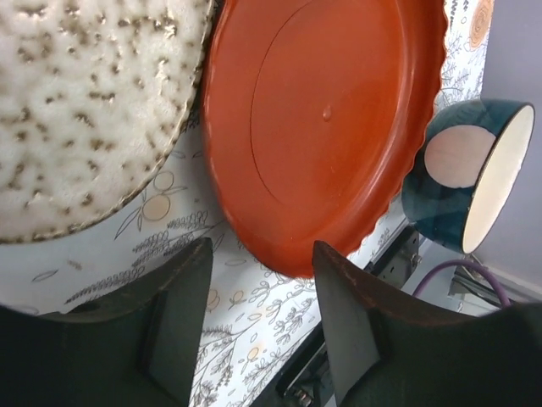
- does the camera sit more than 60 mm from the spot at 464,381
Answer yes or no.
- no
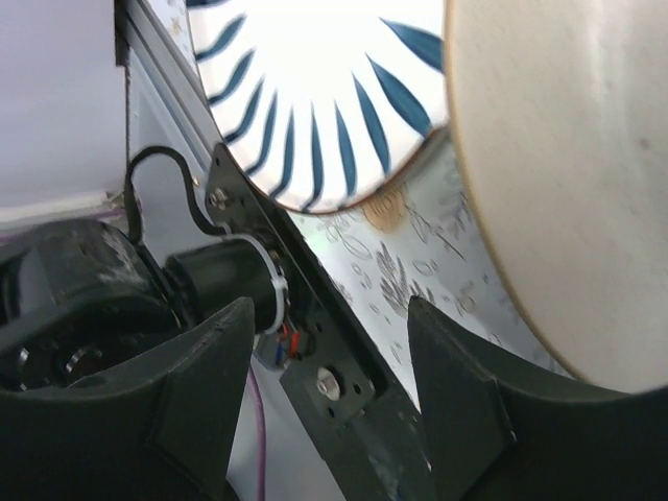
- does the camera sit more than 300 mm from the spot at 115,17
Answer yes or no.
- yes
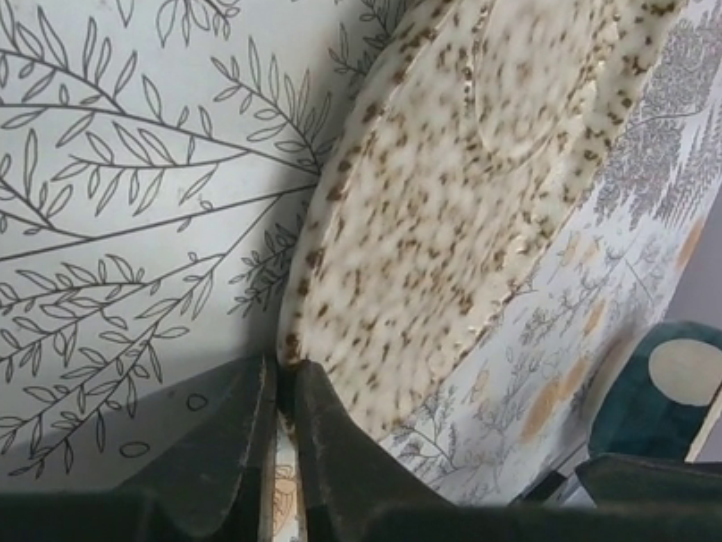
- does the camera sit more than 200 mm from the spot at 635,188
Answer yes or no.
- yes
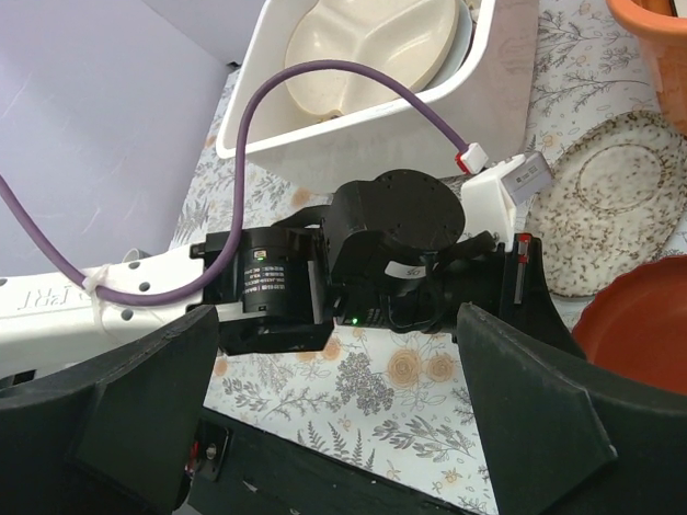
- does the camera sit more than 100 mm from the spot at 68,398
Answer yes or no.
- no
